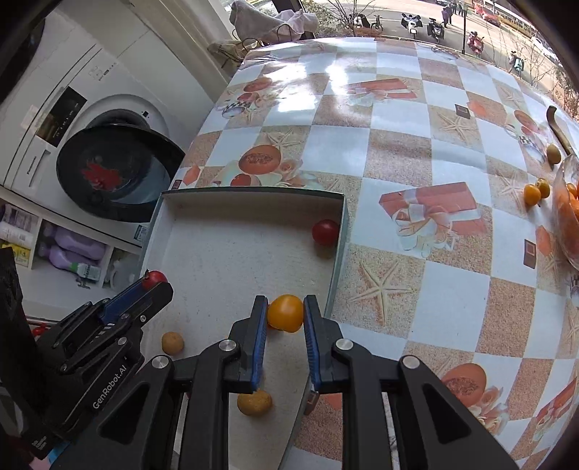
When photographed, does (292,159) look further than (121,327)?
Yes

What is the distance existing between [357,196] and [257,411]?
19.8cm

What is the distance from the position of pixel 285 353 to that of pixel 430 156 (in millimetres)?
223

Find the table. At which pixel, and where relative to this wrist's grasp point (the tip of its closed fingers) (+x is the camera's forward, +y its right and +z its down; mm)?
(434, 145), offset (38, 149, -138)

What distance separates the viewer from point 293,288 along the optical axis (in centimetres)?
17.9

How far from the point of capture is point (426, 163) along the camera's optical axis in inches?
6.60

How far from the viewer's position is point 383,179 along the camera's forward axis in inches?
7.06

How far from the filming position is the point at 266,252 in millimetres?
196

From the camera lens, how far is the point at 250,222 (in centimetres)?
21.0

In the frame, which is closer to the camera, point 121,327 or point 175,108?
point 121,327

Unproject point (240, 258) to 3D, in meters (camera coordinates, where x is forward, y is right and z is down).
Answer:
(0.203, -0.040, 0.011)

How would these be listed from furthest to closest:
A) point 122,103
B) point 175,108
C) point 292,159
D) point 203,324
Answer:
point 175,108 → point 122,103 → point 292,159 → point 203,324

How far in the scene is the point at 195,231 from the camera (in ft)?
0.769

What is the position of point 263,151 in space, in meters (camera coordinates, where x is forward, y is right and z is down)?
(0.238, -0.024, -0.110)

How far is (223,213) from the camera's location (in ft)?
0.742

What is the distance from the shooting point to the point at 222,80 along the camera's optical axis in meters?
0.778

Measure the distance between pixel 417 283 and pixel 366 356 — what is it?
0.358ft

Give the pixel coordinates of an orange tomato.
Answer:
(286,313)
